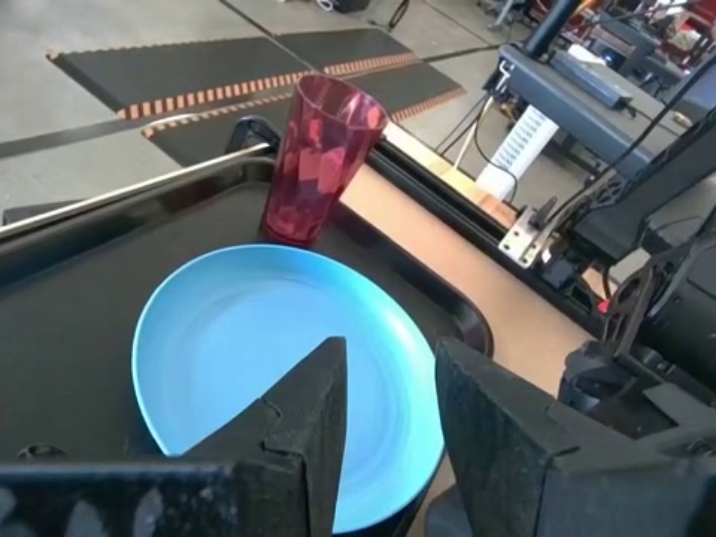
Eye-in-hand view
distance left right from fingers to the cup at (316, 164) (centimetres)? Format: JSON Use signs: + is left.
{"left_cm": 4.1}

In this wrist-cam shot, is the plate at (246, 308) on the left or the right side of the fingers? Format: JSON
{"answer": "left"}

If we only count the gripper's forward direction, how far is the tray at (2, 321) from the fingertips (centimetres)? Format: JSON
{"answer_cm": 20.3}

